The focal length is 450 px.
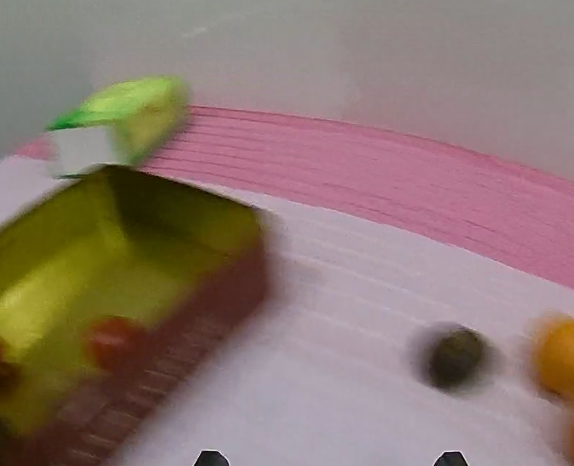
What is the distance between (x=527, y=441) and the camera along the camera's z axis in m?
0.17

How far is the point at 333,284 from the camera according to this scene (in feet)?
0.87

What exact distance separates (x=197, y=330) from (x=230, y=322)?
26mm

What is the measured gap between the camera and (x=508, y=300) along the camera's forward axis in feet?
0.80

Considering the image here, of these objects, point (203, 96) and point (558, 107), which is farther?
point (203, 96)

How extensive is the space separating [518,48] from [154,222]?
0.33 metres

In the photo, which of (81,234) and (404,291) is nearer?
(404,291)

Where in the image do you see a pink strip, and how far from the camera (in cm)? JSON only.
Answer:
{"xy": [552, 215], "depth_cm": 31.6}

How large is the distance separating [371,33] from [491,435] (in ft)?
1.19

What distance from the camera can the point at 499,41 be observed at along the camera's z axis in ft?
1.11

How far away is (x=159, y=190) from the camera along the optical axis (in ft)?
0.98

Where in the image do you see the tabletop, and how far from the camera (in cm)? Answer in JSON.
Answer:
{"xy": [349, 303], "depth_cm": 25.0}

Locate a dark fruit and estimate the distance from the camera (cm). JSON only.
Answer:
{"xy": [454, 354], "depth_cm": 19.2}

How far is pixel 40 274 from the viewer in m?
0.30

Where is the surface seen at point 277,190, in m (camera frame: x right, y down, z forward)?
(-0.008, -0.034, 0.360)

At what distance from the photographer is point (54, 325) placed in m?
0.25

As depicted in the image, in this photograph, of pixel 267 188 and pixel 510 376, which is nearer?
pixel 510 376

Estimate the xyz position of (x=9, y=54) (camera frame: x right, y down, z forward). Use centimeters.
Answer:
(-52.8, -38.0, 70.1)

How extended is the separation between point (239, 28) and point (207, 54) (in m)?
0.06

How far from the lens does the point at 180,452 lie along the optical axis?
0.592ft
